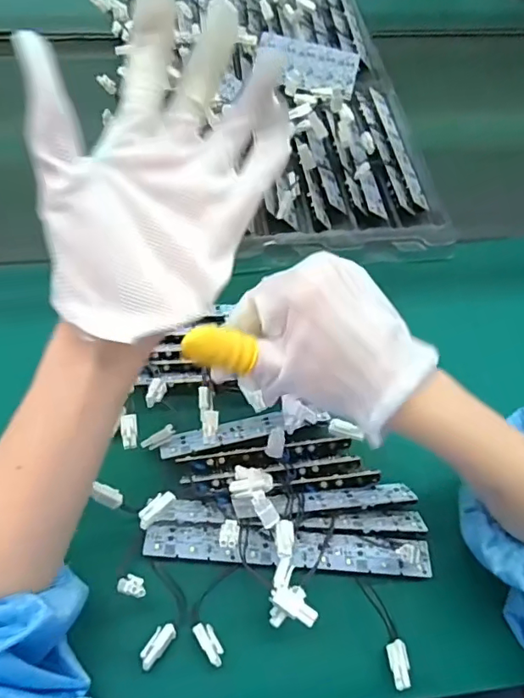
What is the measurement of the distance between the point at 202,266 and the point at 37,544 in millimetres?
167

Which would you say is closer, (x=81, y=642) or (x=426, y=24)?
(x=81, y=642)

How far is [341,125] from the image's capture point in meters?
0.58

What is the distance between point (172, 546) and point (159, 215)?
220 millimetres

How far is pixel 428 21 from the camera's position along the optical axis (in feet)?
2.62

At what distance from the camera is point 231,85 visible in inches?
24.80

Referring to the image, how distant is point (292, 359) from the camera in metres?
0.26

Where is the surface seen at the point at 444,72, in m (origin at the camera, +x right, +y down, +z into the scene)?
(0.288, -0.436, 0.825)

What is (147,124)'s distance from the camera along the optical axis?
26.1 centimetres

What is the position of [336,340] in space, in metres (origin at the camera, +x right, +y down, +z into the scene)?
(0.036, -0.004, 0.251)

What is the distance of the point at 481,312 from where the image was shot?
29.97 inches

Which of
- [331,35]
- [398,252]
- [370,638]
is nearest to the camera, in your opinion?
[370,638]

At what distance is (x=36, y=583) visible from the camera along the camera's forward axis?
0.894ft

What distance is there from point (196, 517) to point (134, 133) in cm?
24.4

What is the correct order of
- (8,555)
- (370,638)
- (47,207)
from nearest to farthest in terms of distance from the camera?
(47,207) < (8,555) < (370,638)

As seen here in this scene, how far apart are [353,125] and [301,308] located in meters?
0.40

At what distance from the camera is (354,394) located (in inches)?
10.07

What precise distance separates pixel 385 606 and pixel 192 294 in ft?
0.81

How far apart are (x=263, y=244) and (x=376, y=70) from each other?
0.33 metres

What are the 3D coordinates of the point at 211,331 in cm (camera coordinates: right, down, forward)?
(-2.4, -0.8, 24.7)

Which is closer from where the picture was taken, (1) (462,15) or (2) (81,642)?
(2) (81,642)

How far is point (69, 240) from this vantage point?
0.24 meters
